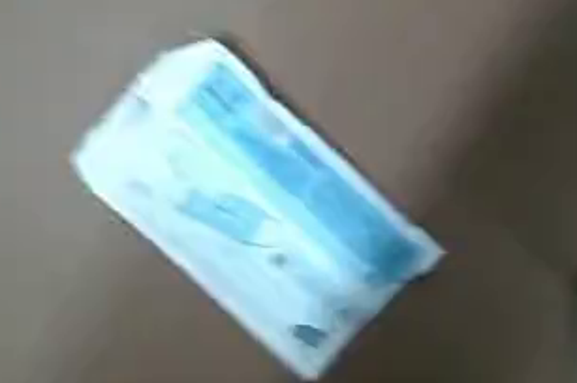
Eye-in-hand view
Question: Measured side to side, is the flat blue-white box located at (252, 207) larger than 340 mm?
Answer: no

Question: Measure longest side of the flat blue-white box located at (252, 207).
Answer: 243 mm

